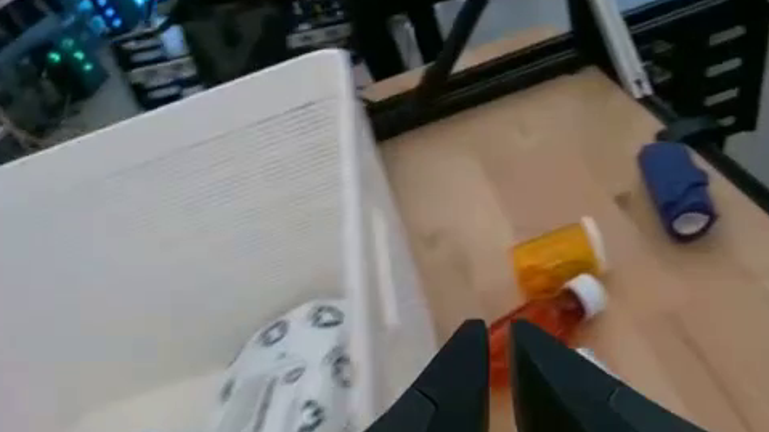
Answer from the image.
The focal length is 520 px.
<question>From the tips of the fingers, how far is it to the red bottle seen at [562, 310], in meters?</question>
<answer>0.267</answer>
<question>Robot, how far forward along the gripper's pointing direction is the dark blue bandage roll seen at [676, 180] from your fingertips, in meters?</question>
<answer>0.297</answer>
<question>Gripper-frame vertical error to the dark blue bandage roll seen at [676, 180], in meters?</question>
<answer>0.035 down</answer>
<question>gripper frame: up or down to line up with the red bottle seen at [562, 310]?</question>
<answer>down</answer>
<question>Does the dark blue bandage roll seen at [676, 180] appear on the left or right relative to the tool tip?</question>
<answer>right</answer>
